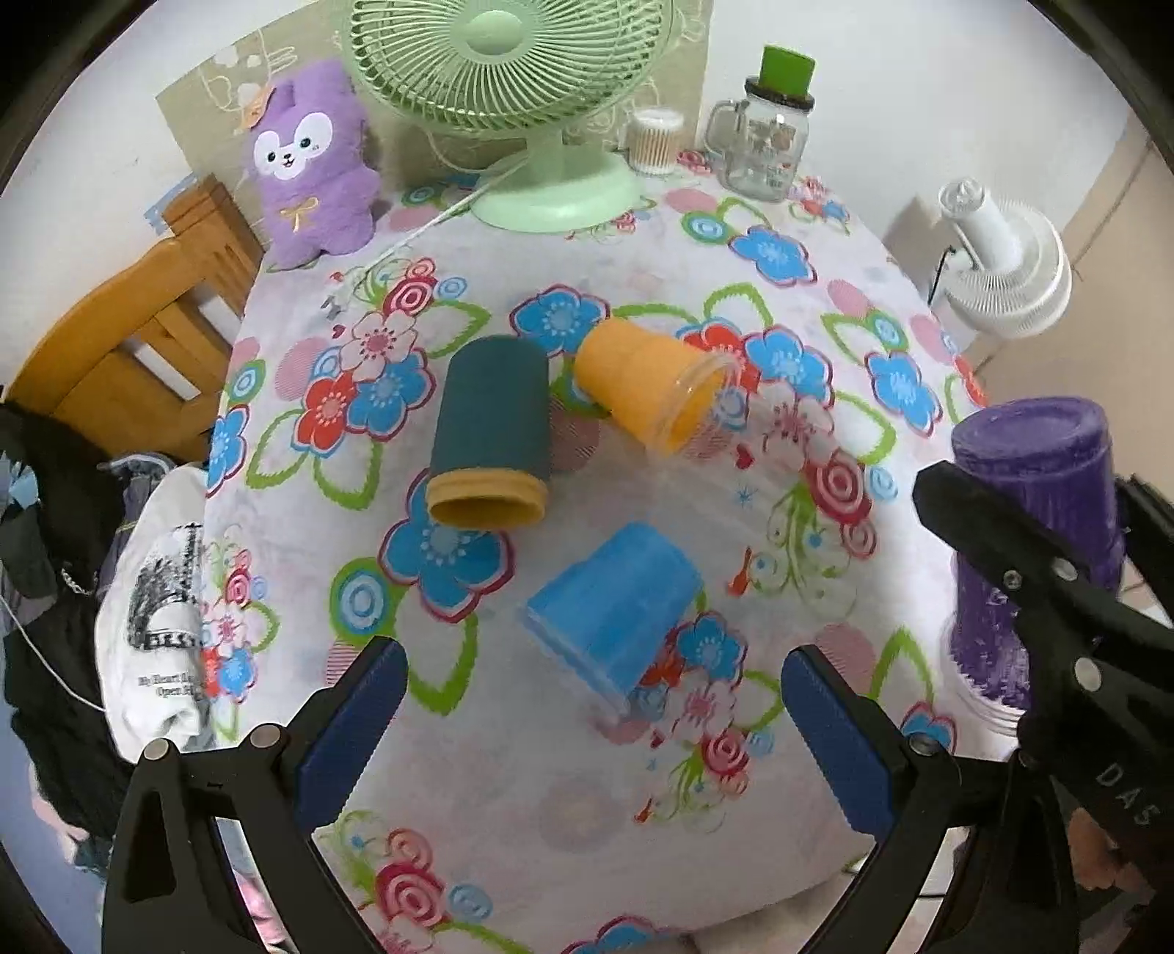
Prompt: Set the gripper width for the orange cup @ <658, 385>: how wide is it?
Response: 0.059 m.

Prompt: distance from camera to the orange cup @ <658, 385>?
Response: 0.225 m.

Prompt: Figure out whether the blue cup @ <609, 610> or the purple plush toy @ <320, 190> is nearer the camera.
Response: The blue cup.

